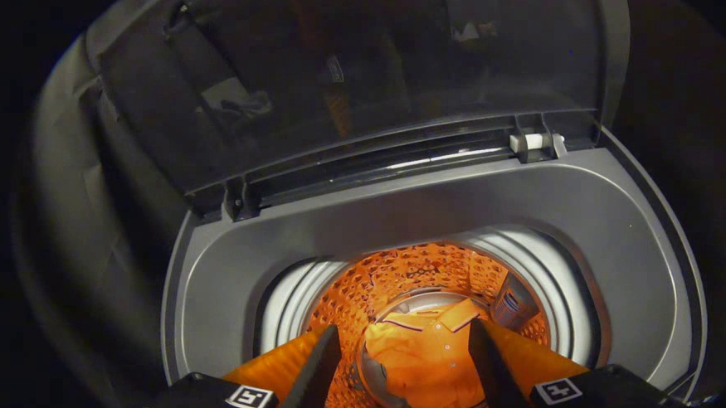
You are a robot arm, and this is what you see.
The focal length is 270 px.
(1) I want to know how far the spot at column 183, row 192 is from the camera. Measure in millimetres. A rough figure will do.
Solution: 208
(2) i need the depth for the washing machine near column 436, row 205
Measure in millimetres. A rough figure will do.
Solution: 188
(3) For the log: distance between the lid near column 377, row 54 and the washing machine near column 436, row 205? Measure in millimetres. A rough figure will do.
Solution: 123
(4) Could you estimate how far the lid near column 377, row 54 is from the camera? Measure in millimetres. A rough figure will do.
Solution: 135
